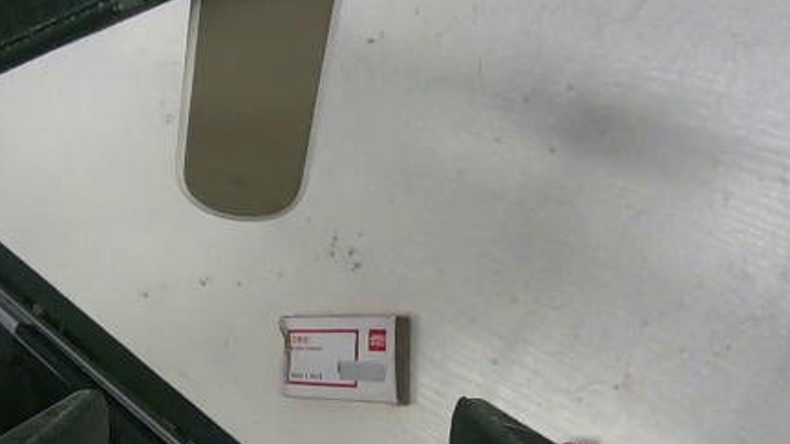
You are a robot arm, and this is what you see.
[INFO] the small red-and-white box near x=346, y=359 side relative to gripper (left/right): Right
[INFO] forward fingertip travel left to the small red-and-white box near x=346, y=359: 4.6 in
